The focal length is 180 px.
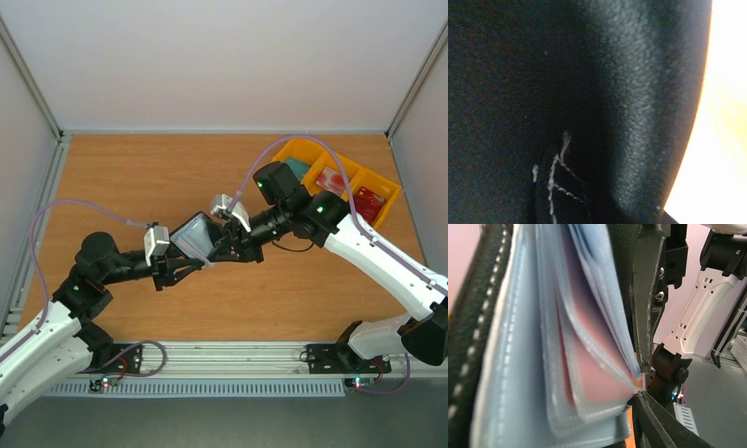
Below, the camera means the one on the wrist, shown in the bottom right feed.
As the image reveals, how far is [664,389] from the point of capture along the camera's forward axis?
0.461 meters

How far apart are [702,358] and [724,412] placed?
0.280 metres

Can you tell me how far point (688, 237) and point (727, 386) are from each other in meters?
0.512

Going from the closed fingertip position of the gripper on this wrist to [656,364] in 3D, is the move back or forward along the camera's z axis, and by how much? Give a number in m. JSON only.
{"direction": "forward", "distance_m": 0.355}

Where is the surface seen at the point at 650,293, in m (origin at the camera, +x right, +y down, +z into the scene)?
(0.029, -0.022, 0.099)

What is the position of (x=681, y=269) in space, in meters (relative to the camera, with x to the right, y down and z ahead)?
(0.068, -0.052, 0.144)

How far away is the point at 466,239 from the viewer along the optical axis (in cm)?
66.5

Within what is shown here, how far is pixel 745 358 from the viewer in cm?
71.6

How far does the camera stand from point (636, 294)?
3.94 inches

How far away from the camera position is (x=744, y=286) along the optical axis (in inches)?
24.31

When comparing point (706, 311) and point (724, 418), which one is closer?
point (706, 311)

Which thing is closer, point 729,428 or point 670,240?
point 670,240

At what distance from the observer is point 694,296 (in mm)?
390

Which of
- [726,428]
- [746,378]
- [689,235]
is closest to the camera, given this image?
[726,428]

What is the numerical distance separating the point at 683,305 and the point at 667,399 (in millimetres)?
387

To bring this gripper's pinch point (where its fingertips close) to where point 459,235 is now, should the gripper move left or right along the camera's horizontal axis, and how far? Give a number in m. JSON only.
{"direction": "left", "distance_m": 0.479}

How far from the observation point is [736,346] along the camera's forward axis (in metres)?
0.798

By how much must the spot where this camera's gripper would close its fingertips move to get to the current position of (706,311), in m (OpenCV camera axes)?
(0.230, -0.082, 0.284)

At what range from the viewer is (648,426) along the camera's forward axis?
6.8 centimetres

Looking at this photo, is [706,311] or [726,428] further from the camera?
[726,428]

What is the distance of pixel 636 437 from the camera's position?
0.084 metres

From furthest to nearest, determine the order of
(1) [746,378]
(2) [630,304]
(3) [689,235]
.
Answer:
1. (1) [746,378]
2. (3) [689,235]
3. (2) [630,304]

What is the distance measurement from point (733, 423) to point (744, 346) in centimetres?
42.6

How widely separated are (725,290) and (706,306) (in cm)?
4.4

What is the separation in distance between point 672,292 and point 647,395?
0.681 m

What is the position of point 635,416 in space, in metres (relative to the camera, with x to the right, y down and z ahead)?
(0.019, 0.039, 0.087)

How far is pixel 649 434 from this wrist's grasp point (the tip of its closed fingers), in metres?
0.035
